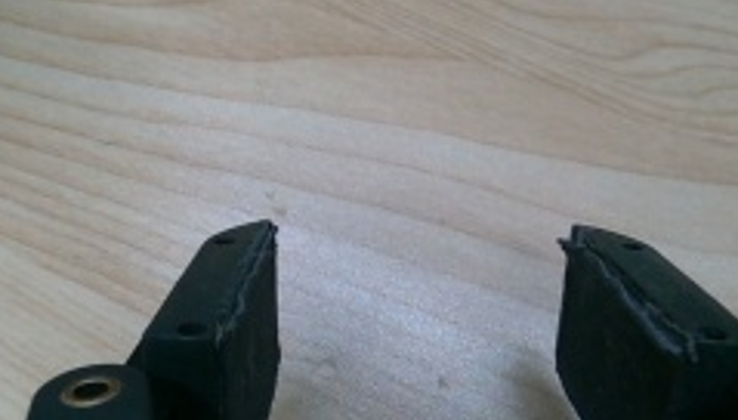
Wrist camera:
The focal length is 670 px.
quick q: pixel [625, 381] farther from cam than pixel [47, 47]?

nope

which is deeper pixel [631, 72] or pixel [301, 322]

pixel [631, 72]

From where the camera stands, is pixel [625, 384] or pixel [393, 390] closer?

pixel [625, 384]

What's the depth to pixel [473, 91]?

roughly 15.1cm

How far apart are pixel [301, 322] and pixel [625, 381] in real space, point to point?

roughly 5.9cm

